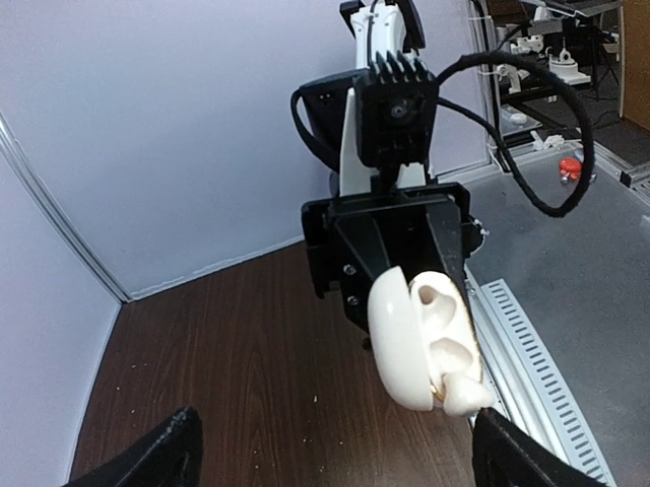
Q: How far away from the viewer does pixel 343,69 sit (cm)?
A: 57.2
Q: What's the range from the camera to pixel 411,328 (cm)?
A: 10.5
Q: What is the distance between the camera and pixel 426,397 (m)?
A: 0.098
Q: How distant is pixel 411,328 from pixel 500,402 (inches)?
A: 13.2
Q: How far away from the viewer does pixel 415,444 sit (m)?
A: 0.349
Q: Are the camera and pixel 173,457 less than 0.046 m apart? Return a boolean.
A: False
